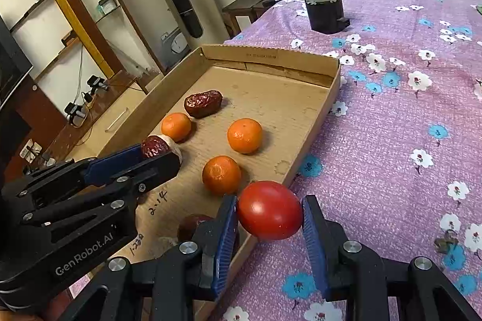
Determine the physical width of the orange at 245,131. about 3.1cm
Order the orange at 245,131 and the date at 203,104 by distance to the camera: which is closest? the orange
